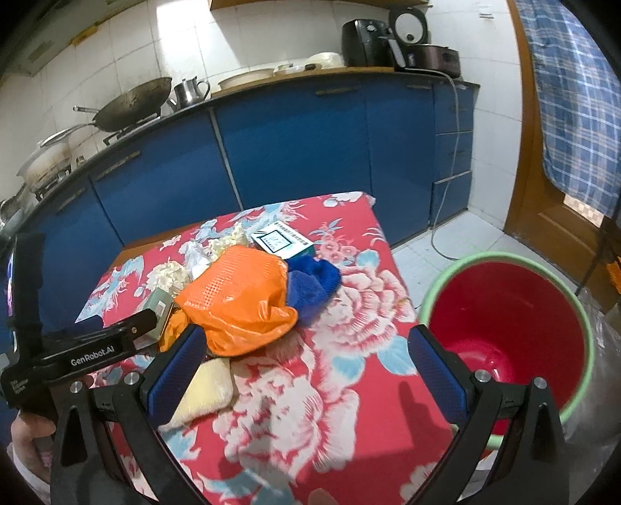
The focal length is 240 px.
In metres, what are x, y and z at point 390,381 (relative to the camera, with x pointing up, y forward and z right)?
(-0.098, 0.163, 0.065)

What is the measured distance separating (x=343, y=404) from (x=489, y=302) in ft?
0.981

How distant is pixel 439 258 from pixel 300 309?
1.005 m

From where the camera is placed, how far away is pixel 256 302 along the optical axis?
18.6 centimetres

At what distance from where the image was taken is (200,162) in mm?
551

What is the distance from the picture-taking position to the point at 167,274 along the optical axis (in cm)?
25.1

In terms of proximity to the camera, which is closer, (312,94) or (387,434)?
(387,434)

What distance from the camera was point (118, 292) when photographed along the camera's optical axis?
33.1cm

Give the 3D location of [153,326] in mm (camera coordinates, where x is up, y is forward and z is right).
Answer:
(-61, 173, -137)

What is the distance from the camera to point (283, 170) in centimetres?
66.9

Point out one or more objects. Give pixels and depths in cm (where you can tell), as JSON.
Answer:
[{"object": "red bucket", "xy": [516, 318]}, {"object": "blue cloth", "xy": [311, 283], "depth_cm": 22.4}]

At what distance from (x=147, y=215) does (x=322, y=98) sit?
0.604 metres

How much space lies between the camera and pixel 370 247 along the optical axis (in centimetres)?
29.2

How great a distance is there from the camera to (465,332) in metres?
0.363

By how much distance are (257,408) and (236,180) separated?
0.594m

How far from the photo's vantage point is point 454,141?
0.902 meters

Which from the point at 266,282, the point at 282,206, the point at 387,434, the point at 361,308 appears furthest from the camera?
the point at 282,206

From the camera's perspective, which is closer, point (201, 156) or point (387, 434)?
point (387, 434)
